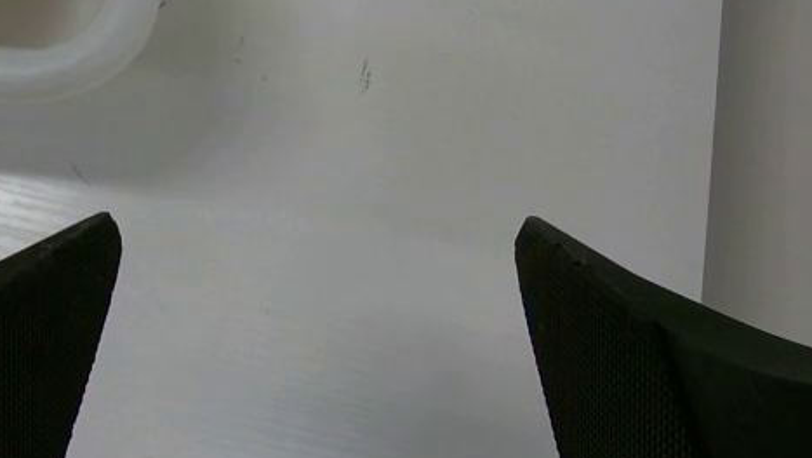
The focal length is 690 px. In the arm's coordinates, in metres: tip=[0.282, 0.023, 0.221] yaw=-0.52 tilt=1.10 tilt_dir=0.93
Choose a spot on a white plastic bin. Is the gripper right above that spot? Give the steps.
White plastic bin: pixel (70, 13)
Going straight down, the gripper lands at: (240, 265)
Offset right in the picture ≈ -0.093 m
Offset up in the picture ≈ 0.126 m
Picture right, in the arm's axes = (cos(yaw), sin(yaw)) = (cos(-0.52), sin(-0.52)) = (0.868, -0.497)
Picture up, in the arm's axes = (-sin(yaw), cos(yaw)) = (0.497, 0.868)
Move = offset right · picture right + offset up · picture up = -0.093 · (0.868, -0.497) + 0.126 · (0.497, 0.868) = (-0.018, 0.156) m
Target = tip + move = (0.282, 0.023) + (-0.018, 0.156) = (0.264, 0.179) m
Length of the move = √((-0.018)² + 0.156²) = 0.157 m
Lined up (within 0.02 m)? 0.157 ≥ 0.02, so no
